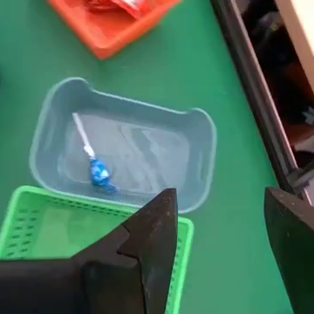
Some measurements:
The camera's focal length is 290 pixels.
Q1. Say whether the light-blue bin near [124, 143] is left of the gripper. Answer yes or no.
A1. yes

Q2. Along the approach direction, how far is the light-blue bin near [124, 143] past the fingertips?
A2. About 19.7 cm, forward only.

